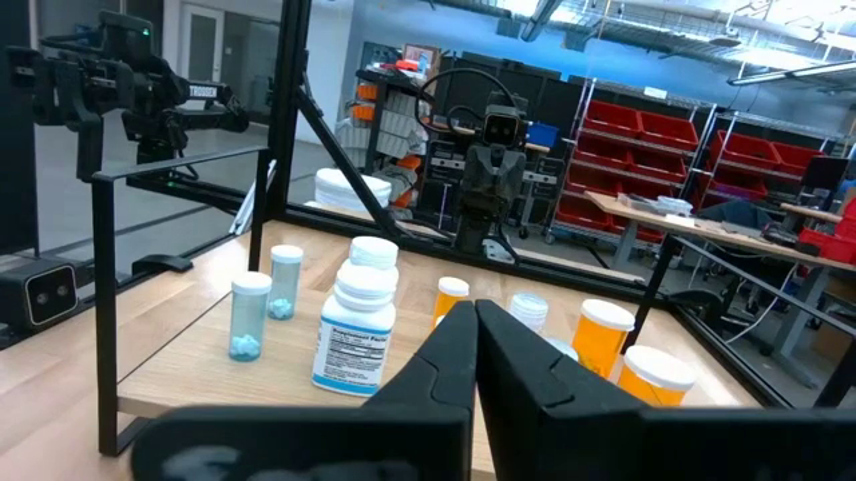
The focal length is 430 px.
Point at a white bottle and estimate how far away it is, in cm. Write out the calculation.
Position in the image: (357, 311)
Edge pixels: (340, 391), (369, 267)
Apparent span = √((369 - 340)² + (391 - 267)²) = 127 px
Real span ≈ 8.7 cm
Distance = focal length × real span / apparent span = 430 × 8.7 / 127 = 29.5 cm
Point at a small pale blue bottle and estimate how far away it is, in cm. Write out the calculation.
Position in the image: (286, 254)
Edge pixels: (283, 320), (287, 245)
Apparent span = √((287 - 283)² + (320 - 245)²) = 75 px
Real span ≈ 6.6 cm
Distance = focal length × real span / apparent span = 430 × 6.6 / 75 = 37.8 cm
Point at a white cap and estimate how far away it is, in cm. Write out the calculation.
Position in the image: (602, 311)
Edge pixels: (583, 306), (633, 323)
Apparent span = √((633 - 583)² + (323 - 306)²) = 53 px
Real span ≈ 4.3 cm
Distance = focal length × real span / apparent span = 430 × 4.3 / 53 = 34.9 cm
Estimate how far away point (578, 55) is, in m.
4.477
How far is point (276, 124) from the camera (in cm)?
73.3
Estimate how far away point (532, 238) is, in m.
4.568
